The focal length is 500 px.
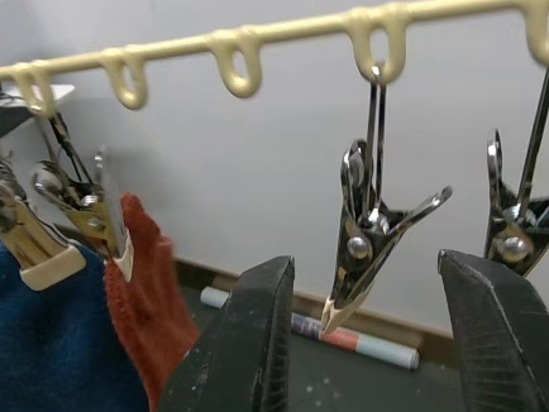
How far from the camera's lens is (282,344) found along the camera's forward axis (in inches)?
3.07

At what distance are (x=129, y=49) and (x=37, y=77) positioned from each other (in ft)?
0.106

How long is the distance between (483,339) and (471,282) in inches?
0.47

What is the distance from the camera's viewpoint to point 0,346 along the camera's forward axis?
0.552 ft

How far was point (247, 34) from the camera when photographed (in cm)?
12.7

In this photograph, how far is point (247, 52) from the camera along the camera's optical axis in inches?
5.11

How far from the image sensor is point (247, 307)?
3.09 inches

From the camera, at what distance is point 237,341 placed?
0.072m

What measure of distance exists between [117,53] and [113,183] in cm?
4.7

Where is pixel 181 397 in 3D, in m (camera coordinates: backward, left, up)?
(-0.066, 0.012, -0.025)

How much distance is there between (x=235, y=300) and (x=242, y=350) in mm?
13

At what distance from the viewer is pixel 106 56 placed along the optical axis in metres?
0.144

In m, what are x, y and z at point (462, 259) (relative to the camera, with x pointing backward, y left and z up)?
(-0.093, -0.037, -0.011)

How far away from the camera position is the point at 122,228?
0.565 ft

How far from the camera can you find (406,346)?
1.142 meters

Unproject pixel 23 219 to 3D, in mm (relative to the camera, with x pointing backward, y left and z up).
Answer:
(-167, 80, -4)
